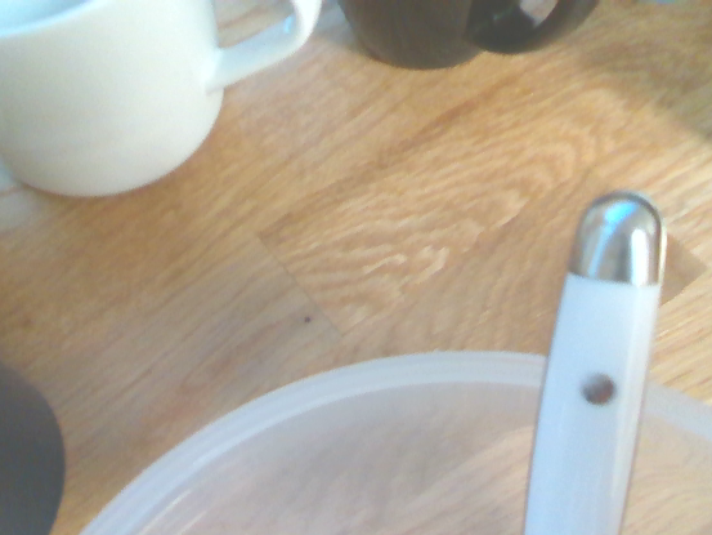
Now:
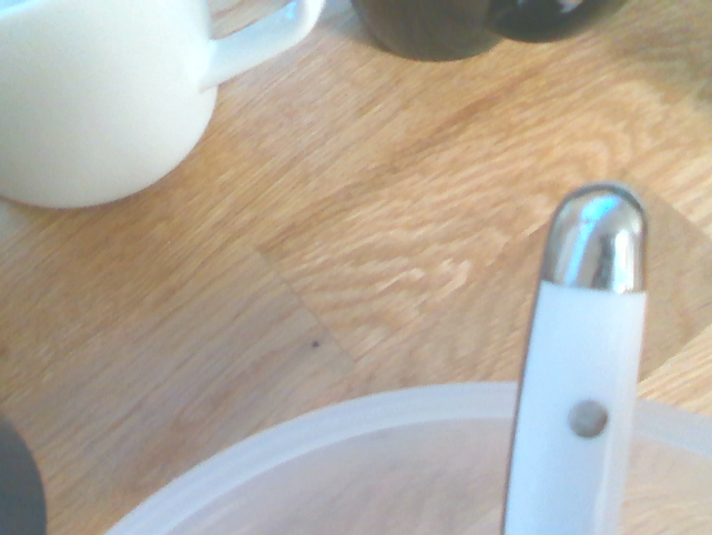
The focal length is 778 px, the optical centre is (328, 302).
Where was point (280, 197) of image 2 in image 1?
[278, 190]
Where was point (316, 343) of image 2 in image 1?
[308, 318]
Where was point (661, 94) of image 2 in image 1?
[624, 102]
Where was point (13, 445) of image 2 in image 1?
[37, 402]
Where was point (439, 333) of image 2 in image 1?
[418, 311]
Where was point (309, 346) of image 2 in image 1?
[302, 321]
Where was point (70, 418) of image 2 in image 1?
[87, 381]
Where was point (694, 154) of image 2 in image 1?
[652, 155]
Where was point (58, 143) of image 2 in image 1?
[81, 136]
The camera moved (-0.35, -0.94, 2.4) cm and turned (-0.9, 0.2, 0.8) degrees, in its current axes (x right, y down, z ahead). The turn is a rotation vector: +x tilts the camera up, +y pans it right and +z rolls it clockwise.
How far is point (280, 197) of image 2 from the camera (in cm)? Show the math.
In image 1: (278, 190)
Lens distortion: small
Corrected for the turn = (278, 190) rotated by (0.9, -0.2, -0.8) degrees = (274, 178)
Parallax in y = 178 − 197 = -19 px
Pixels from centre = 178 − 302 = -124 px
Depth = (focal length × move down − pixels from centre × move ahead) ÷ parallax = (778 × (-0.94) − (-124) × 2.4) ÷ (-19) = (-731.32 − (-297.6)) ÷ (-19) = -433.72 ÷ (-19) = 22.8 cm
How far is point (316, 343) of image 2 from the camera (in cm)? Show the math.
In image 1: (308, 318)
Lens distortion: small
Corrected for the turn = (308, 318) rotated by (0.9, -0.2, -0.8) degrees = (305, 306)
Parallax in y = 306 − 343 = -37 px
Pixels from centre = 306 − 302 = 4 px
Depth = (focal length × move down − pixels from centre × move ahead) ÷ parallax = (778 × (-0.94) − 4 × 2.4) ÷ (-37) = (-731.32 − 9.6) ÷ (-37) = -740.92 ÷ (-37) = 20.0 cm
